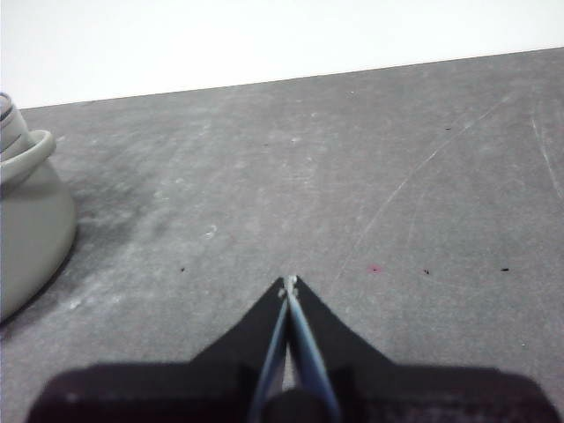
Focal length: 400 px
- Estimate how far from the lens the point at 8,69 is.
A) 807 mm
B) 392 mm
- A)
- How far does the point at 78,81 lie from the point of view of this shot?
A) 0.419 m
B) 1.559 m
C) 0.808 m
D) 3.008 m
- C)
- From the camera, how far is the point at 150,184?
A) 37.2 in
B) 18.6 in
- B)
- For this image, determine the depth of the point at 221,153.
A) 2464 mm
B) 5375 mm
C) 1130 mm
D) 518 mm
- D)
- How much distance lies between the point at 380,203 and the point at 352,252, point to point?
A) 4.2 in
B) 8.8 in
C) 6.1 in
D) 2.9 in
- D)
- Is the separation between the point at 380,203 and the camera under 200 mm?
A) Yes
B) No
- B)
